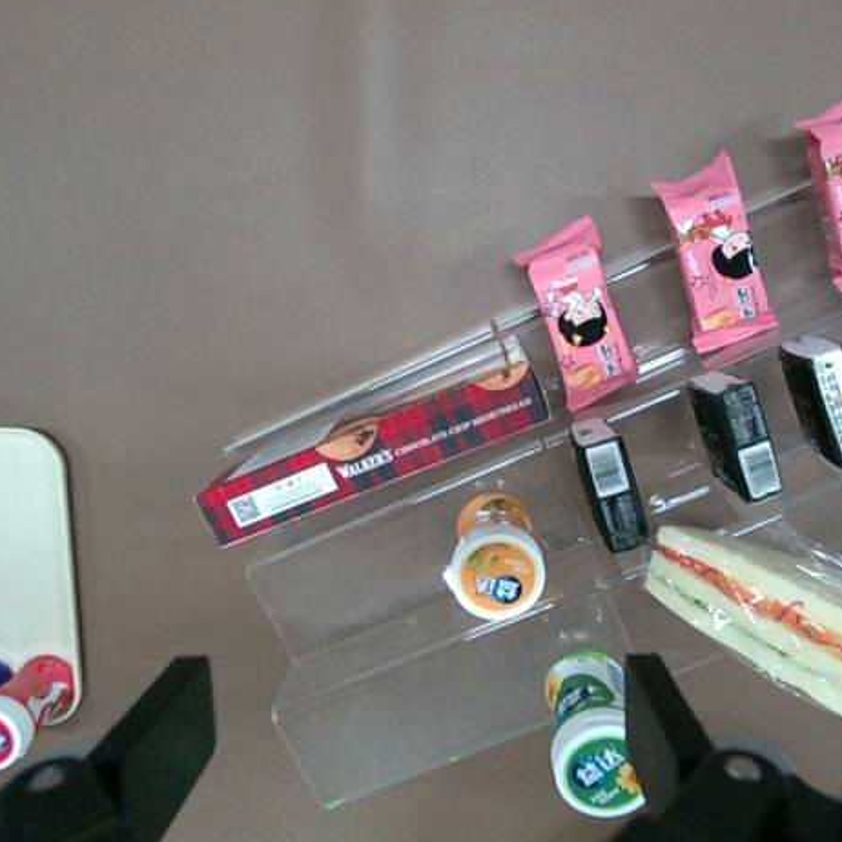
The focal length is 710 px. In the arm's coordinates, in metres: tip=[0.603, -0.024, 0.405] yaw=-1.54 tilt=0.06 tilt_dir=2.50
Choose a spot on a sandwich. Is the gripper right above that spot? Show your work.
Sandwich: at (784, 609)
Spot straight below the gripper: (474, 419)
Gap right in the image ≈ 0.163 m
Gap up in the image ≈ -0.086 m
Image right, in the arm's axes = (cos(yaw), sin(yaw)) = (cos(-1.54), sin(-1.54)) = (0.031, -1.000)
Image up, in the arm's axes = (-sin(yaw), cos(yaw)) = (1.000, 0.031)
Move = gap right * image right + gap up * image up = 0.163 * (0.031, -1.000) + (-0.086) * (1.000, 0.031) = (-0.081, -0.166) m
Target = tip + move = (0.603, -0.024) + (-0.081, -0.166) = (0.522, -0.190) m
Distance to move = sqrt((-0.081)^2 + (-0.166)^2) = 0.185 m
Lined up (within 0.02 m)? 0.185 >= 0.02, so no
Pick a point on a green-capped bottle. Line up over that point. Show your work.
Green-capped bottle: at (595, 746)
Spot straight below the gripper: (474, 419)
Gap right in the image ≈ 0.062 m
Gap up in the image ≈ -0.151 m
Image right, in the arm's axes = (cos(yaw), sin(yaw)) = (cos(-1.54), sin(-1.54)) = (0.031, -1.000)
Image up, in the arm's axes = (-sin(yaw), cos(yaw)) = (1.000, 0.031)
Move = gap right * image right + gap up * image up = 0.062 * (0.031, -1.000) + (-0.151) * (1.000, 0.031) = (-0.149, -0.067) m
Target = tip + move = (0.603, -0.024) + (-0.149, -0.067) = (0.454, -0.091) m
Distance to move = sqrt((-0.149)^2 + (-0.067)^2) = 0.163 m
Lined up before moving (within 0.02 m)? 0.163 >= 0.02, so no
